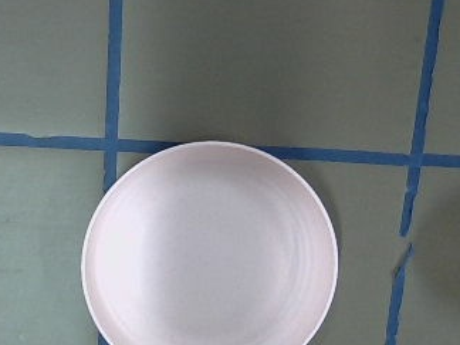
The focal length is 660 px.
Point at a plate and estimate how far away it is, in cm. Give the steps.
Location: (210, 247)
Endpoints: (81, 265), (337, 265)
Apparent size = 337 - 81 = 256 px
Real size ≈ 19.7 cm
Depth = focal length · real size / apparent size = 660 · 19.7 / 256 = 50.8 cm
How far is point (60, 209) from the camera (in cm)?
52.1
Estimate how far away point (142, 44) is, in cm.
49.7
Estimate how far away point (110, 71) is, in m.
0.500
